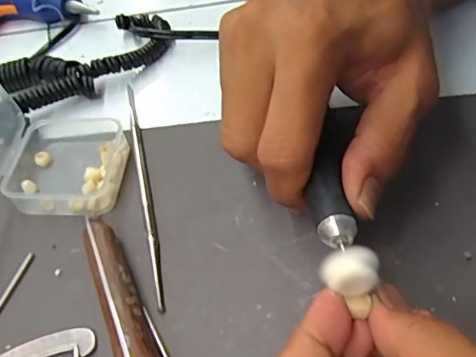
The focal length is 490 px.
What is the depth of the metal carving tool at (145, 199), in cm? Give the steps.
Edge pixels: (129, 85), (163, 313)
Physical span across the line of sight ≈ 12.3 cm
Span in the image = √((163 - 129)² + (313 - 85)²) = 231 px
Depth = focal length · physical span / span in the image = 490 · 12.3 / 231 = 26.1 cm
